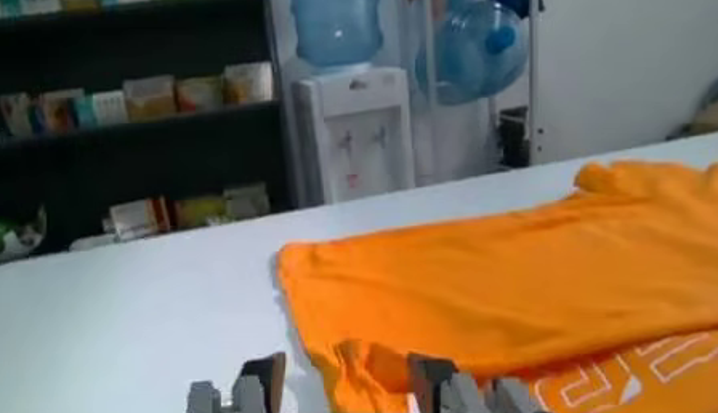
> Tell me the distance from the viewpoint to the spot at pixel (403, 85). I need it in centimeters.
158.2 centimeters.
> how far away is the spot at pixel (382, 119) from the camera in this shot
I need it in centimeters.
159.4 centimeters.
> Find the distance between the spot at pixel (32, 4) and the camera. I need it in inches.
56.5 inches.
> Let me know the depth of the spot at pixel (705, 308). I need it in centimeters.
33.9 centimeters.
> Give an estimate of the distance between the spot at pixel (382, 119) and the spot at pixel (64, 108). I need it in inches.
39.3 inches.
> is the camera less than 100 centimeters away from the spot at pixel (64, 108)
No.
